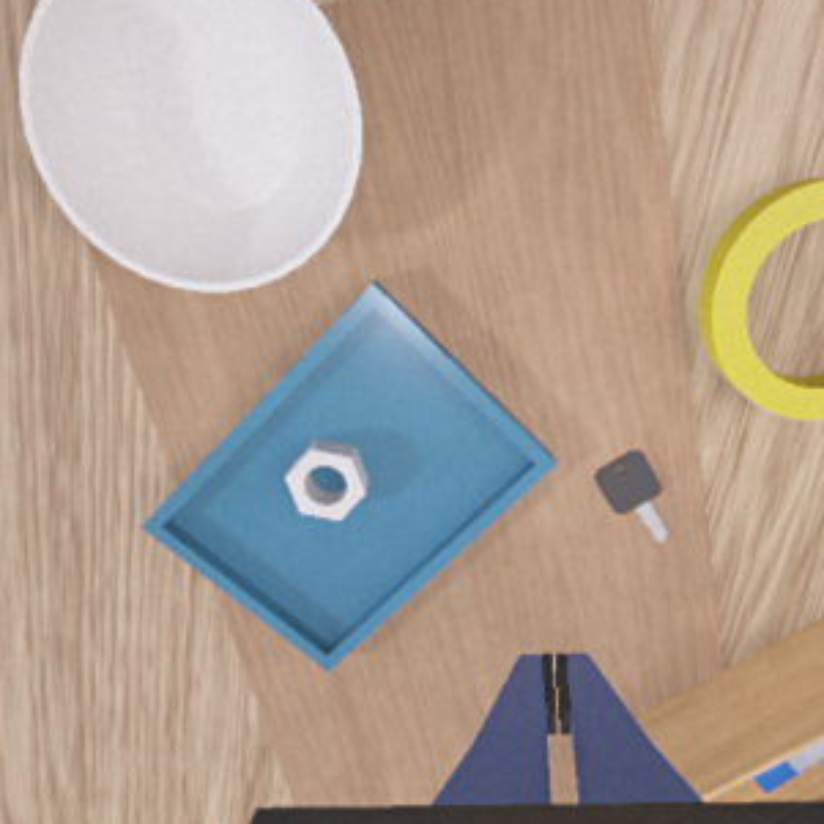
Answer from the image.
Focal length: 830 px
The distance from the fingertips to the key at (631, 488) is 9.7 inches.
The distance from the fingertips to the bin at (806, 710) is 10.8 inches.
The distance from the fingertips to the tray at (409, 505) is 9.7 inches.
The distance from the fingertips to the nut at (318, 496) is 9.7 inches.
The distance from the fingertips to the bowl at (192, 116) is 11.4 inches.
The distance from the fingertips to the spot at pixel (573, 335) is 9.4 inches.
